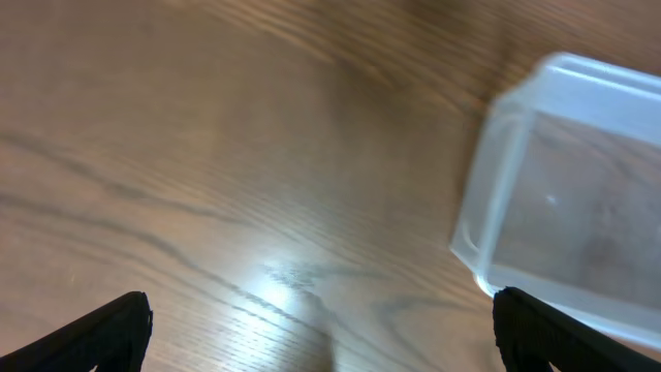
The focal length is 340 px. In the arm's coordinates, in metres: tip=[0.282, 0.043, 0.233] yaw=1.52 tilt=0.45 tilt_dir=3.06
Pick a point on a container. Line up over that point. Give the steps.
Container: pixel (556, 237)
Spot straight below the gripper: (329, 217)
Error right in the image ~ 0.231 m
Error up in the image ~ -0.018 m
Image right, in the arm's axes = (cos(yaw), sin(yaw)) = (cos(1.52), sin(1.52)) = (0.051, 0.999)
Image up, in the arm's axes = (-sin(yaw), cos(yaw)) = (-0.999, 0.051)
Move = error right * image right + error up * image up = 0.231 * (0.051, 0.999) + (-0.018) * (-0.999, 0.051) = (0.030, 0.230) m
New position = tip + move = (0.282, 0.043) + (0.030, 0.230) = (0.312, 0.273) m
Length of the move = sqrt(0.030**2 + 0.230**2) = 0.232 m
Lined up before moving (within 0.02 m)? 0.232 >= 0.02, so no
